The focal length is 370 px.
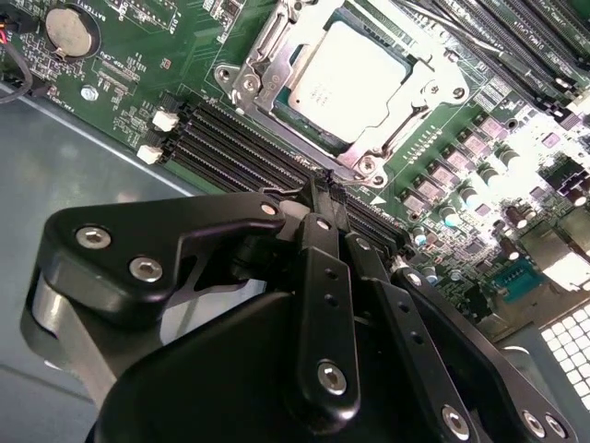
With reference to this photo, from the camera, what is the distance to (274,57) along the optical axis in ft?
0.52

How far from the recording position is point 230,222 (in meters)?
0.10

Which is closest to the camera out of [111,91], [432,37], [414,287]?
[414,287]

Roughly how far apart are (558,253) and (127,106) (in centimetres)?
23.1

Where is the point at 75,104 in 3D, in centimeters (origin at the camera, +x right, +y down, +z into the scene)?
(-11.2, -5.9, 18.5)

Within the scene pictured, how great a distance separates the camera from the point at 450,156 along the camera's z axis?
0.18m

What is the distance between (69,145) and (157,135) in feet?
0.18

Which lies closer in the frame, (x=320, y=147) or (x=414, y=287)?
(x=414, y=287)

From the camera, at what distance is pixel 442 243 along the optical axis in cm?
21.5

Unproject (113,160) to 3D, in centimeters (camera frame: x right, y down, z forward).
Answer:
(-9.4, -3.1, 19.0)

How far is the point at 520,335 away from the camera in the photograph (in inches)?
8.10

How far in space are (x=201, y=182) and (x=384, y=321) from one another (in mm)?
144

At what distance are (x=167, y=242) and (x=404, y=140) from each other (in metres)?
0.13

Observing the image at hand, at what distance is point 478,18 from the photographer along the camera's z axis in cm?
15.0

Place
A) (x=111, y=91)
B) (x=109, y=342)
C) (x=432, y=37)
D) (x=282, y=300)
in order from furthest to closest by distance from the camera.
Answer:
(x=111, y=91), (x=432, y=37), (x=282, y=300), (x=109, y=342)

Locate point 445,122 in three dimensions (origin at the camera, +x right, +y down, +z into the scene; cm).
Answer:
(7.4, -4.7, 17.6)

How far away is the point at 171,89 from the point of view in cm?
17.7

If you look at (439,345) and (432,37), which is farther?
(432,37)

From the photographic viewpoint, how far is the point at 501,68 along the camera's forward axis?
16.0 cm

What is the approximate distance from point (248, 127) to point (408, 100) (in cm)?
7.8

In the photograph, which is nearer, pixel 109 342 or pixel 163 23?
pixel 109 342

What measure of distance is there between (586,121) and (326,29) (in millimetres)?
131

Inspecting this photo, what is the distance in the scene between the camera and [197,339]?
0.07 metres
